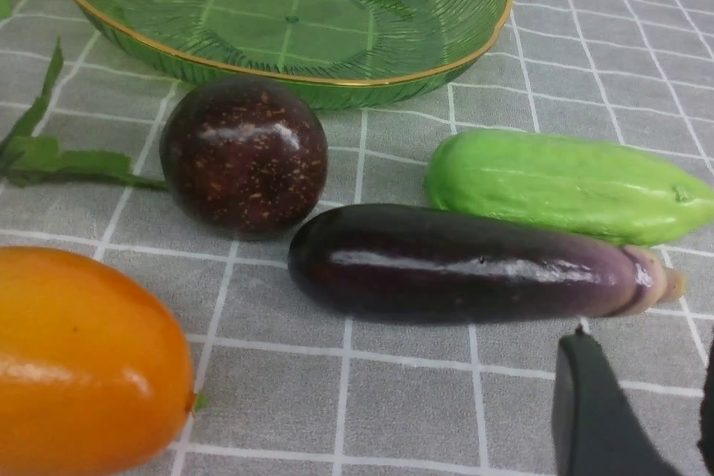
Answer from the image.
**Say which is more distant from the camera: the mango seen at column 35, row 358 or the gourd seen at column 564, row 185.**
The gourd.

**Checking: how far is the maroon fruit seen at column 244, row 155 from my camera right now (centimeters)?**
23.8 cm.

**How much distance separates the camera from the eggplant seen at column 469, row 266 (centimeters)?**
24.1 cm.

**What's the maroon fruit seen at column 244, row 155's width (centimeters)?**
6.2 cm.

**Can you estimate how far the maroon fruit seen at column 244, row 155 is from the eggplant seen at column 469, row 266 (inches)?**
3.5 in.

